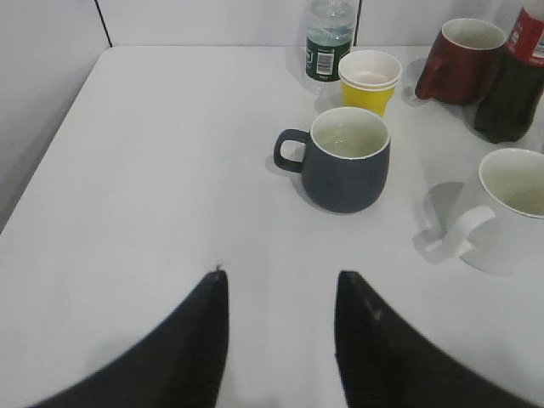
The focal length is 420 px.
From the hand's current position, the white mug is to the right.
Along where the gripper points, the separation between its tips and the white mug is 22.3 cm.
